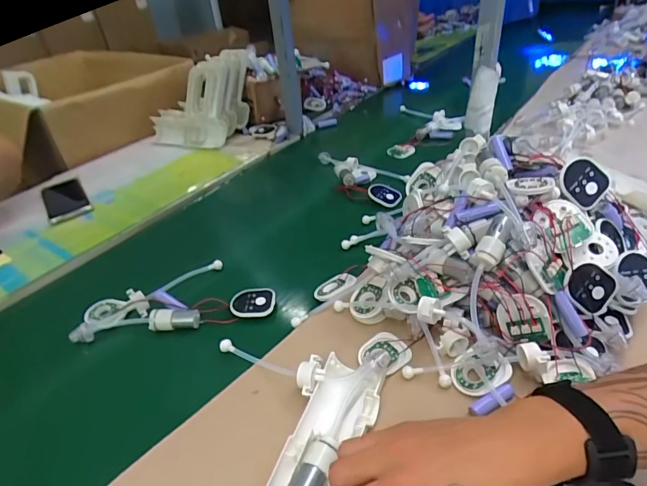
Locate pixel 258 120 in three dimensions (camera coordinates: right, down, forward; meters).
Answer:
(-0.166, -0.312, 1.087)

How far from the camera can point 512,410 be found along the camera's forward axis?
0.311 m

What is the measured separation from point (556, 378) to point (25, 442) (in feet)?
2.095

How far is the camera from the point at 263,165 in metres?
0.930

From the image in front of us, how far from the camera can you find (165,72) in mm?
1042

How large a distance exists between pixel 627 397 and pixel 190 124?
3.194ft

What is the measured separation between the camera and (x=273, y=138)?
1027 mm

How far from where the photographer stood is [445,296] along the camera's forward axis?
473 millimetres

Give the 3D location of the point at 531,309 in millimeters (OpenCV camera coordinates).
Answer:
(213, 68, 436)

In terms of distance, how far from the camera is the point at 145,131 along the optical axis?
1.087m

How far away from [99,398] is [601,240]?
0.656 metres

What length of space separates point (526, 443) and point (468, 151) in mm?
398

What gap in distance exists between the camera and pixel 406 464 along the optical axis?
0.291 meters

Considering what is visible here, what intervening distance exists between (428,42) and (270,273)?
1793 millimetres

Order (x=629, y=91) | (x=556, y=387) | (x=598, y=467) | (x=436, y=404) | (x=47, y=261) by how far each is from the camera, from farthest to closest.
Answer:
(x=629, y=91) → (x=47, y=261) → (x=436, y=404) → (x=556, y=387) → (x=598, y=467)

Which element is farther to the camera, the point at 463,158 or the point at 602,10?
the point at 602,10

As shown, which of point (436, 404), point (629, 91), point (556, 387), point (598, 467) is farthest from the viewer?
point (629, 91)

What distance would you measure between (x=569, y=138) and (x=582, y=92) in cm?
24.5

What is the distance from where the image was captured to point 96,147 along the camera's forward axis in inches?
42.25

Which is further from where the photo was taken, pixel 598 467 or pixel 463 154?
pixel 463 154

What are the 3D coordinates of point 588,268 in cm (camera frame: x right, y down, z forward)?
(27.8, 2.7, 44.7)

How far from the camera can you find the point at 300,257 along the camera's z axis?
3.724 ft

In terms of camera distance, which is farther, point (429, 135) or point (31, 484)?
point (429, 135)
